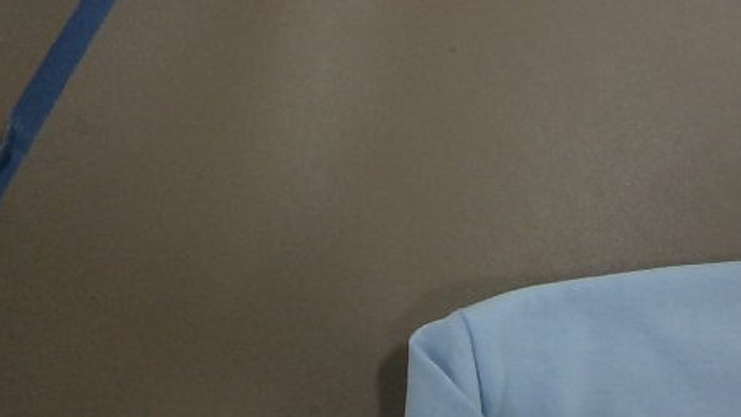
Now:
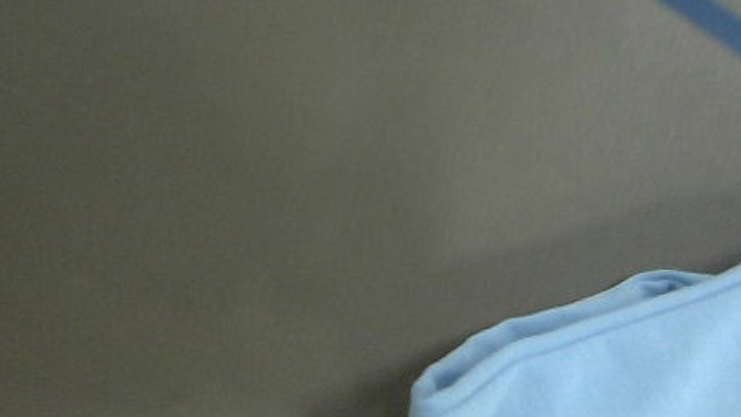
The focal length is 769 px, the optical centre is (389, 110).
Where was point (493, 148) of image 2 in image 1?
out of view
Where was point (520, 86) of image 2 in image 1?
out of view
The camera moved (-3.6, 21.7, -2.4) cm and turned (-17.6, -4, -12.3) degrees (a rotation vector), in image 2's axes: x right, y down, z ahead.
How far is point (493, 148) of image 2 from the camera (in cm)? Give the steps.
Same point in image 1: out of view, so can't triangulate
Depth ~ 20.7 cm
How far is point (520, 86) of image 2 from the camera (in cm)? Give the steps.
Same point in image 1: out of view, so can't triangulate
Depth ~ 21.2 cm
